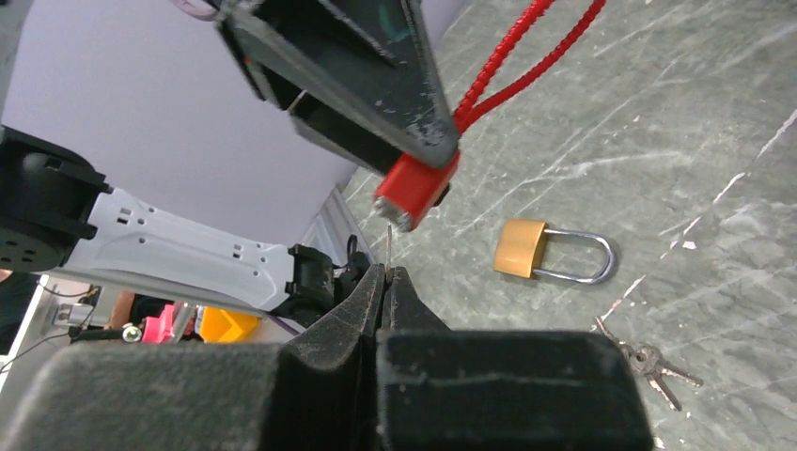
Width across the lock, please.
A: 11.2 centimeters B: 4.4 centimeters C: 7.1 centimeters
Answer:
B
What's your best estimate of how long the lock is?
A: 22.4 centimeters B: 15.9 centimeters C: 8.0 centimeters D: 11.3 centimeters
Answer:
D
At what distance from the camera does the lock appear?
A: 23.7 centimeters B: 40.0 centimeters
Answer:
B
